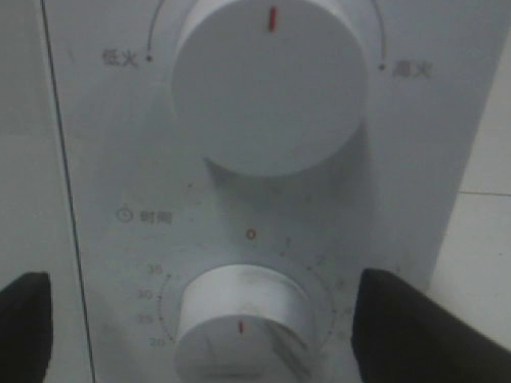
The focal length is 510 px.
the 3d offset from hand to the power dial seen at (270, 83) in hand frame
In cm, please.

1.2 cm to the right; 5.5 cm up; 1.0 cm back

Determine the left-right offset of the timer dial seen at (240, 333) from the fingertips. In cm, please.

0.9 cm to the right

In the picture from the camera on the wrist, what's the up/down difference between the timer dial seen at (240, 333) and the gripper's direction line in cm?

0.8 cm down

